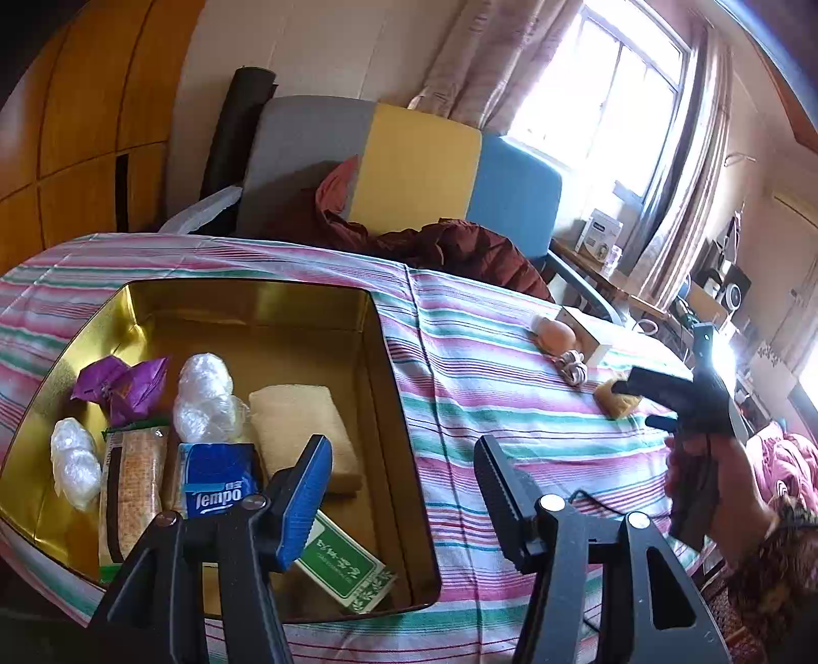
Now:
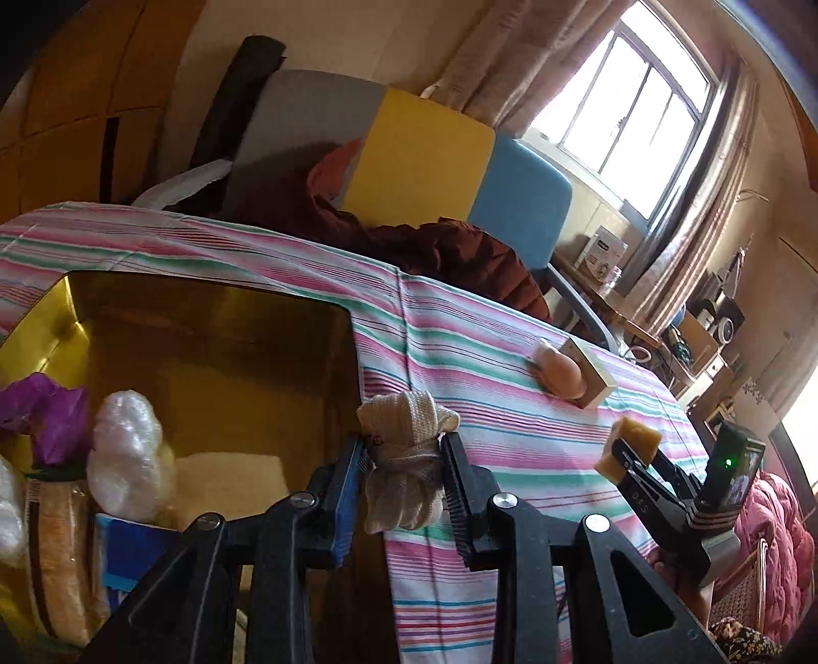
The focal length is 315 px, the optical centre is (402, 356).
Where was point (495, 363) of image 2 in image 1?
[496, 333]
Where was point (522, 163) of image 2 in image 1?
[510, 159]
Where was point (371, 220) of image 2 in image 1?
[378, 228]
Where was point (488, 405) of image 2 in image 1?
[492, 362]
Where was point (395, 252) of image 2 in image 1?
[402, 255]
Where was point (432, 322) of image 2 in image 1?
[439, 304]
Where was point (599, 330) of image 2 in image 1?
[602, 307]
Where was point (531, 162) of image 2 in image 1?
[519, 157]
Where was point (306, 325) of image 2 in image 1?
[336, 307]
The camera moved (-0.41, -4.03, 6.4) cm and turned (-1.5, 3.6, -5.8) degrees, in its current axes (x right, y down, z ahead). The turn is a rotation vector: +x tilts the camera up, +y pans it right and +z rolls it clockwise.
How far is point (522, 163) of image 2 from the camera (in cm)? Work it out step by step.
In image 1: (510, 159)
Lens distortion: too large to triangulate
Depth ~ 84.7 cm
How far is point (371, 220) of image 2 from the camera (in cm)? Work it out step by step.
In image 1: (378, 228)
Lens distortion: too large to triangulate
Depth ~ 87.4 cm
